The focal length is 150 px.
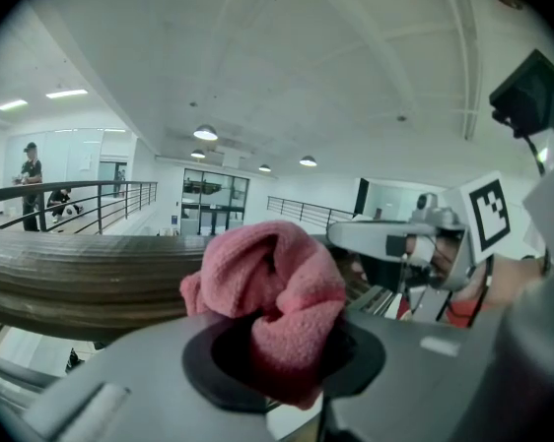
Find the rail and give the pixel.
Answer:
[69, 283]

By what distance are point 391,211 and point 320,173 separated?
2.999 metres

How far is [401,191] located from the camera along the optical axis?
165.77 inches

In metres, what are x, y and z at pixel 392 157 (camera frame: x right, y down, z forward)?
(3.121, -1.729, 3.242)

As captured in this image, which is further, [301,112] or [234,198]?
[234,198]

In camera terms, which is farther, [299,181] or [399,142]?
[299,181]

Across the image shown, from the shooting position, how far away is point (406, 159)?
2951 millimetres

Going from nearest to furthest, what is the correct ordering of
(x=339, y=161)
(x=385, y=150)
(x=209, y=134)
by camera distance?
(x=209, y=134), (x=385, y=150), (x=339, y=161)

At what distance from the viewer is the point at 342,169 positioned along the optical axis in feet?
15.162

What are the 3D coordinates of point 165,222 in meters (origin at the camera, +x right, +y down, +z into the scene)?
(-5.207, 0.058, 5.916)

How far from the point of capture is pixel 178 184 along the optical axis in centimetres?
598.3

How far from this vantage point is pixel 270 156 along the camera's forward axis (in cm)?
753.5

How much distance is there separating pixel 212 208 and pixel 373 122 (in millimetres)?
7623

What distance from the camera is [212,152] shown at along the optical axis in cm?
563.8

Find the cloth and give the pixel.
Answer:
[271,285]

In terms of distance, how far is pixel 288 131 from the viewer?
4844 mm

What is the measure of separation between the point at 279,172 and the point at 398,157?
18.176 ft

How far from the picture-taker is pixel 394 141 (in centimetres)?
322.7

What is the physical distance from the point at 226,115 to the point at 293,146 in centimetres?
303.6
